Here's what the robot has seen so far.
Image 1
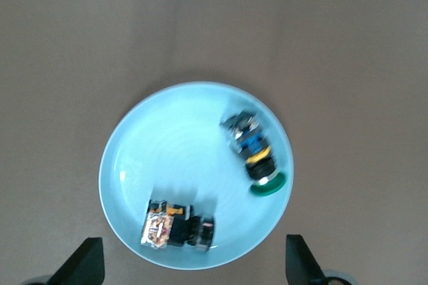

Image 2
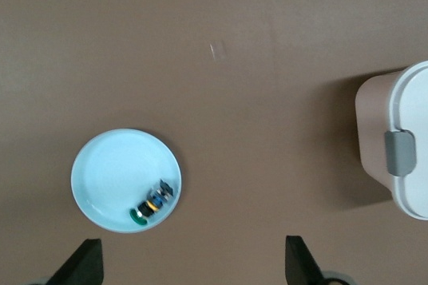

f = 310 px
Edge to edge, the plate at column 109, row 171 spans 7.4in.
